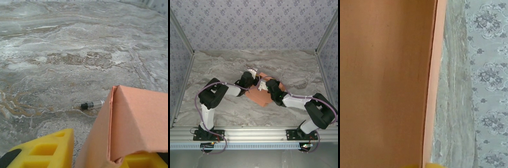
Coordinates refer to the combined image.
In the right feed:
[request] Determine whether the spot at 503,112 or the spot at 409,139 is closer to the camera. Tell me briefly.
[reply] It's the spot at 409,139.
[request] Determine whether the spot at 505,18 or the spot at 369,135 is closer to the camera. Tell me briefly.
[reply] It's the spot at 369,135.
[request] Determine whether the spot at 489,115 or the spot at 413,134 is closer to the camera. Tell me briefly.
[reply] It's the spot at 413,134.
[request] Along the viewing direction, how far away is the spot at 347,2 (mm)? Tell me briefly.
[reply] That's 138 millimetres.
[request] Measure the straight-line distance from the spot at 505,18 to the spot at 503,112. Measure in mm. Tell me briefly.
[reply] Around 204 millimetres.
